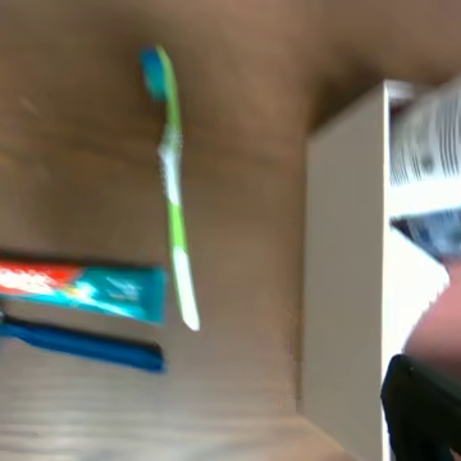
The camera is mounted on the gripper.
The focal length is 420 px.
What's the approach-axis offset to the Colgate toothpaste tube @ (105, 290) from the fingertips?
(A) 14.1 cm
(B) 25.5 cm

A

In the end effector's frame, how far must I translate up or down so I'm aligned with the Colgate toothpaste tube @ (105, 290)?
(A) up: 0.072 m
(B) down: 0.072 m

B

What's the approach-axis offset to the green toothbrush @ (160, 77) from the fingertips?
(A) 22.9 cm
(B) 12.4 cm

A

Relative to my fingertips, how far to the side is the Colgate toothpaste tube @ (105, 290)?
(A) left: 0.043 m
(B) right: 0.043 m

A

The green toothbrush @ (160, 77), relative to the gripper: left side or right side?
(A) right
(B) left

B

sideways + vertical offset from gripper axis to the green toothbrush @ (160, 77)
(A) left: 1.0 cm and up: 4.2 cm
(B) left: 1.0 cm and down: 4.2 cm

A

